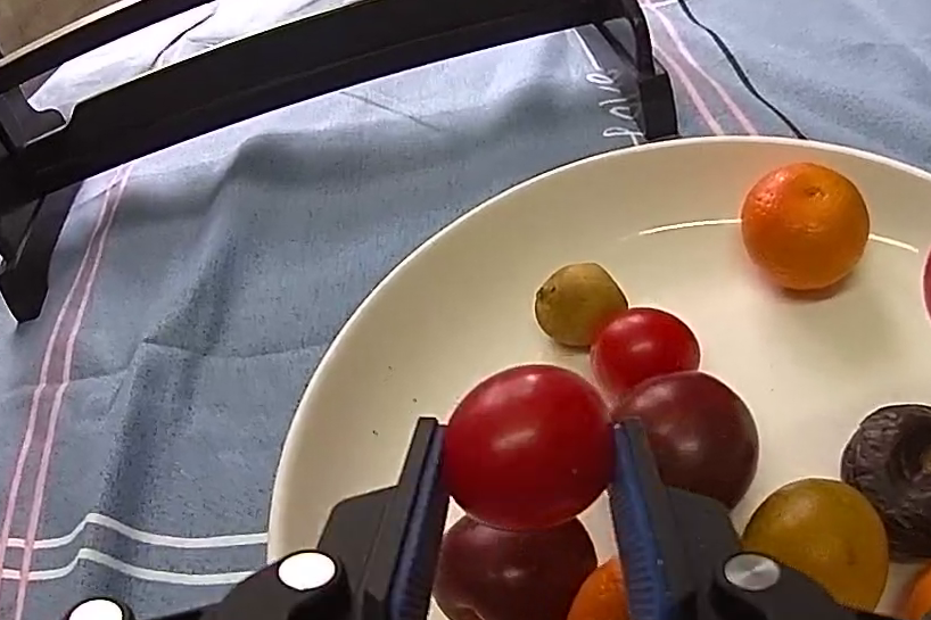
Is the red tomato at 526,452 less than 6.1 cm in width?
Yep
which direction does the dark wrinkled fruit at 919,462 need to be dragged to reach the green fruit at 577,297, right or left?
Left
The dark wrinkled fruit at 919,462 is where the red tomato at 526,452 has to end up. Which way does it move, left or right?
Right
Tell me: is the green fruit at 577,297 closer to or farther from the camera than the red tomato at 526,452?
Farther
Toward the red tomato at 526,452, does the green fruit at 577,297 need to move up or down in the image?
Down
